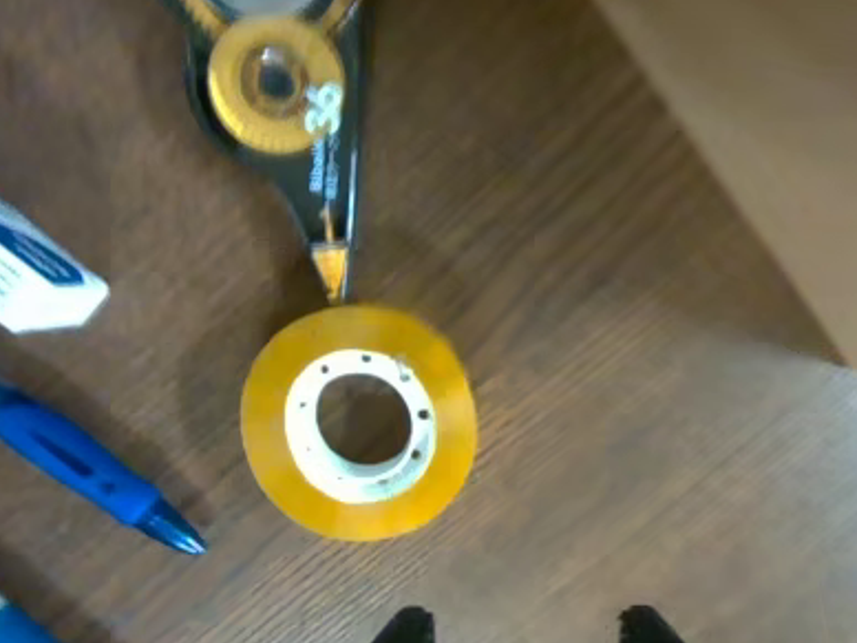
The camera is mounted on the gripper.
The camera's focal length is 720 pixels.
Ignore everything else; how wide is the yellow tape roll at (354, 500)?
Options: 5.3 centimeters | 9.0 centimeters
5.3 centimeters
